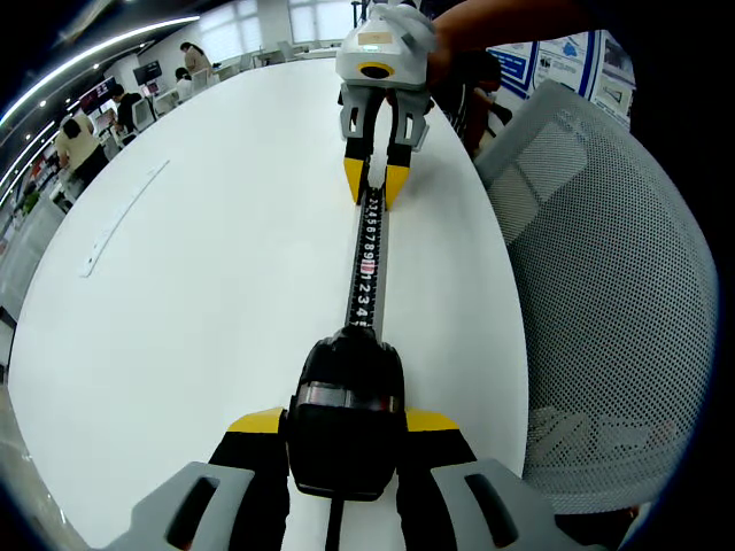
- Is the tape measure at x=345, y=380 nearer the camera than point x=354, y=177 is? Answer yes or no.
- Yes
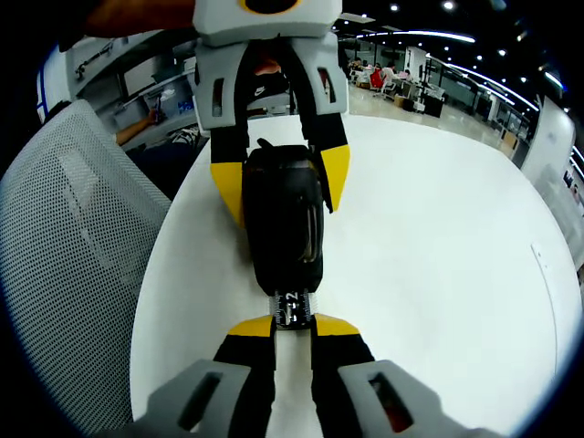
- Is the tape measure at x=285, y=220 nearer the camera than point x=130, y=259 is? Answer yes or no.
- Yes
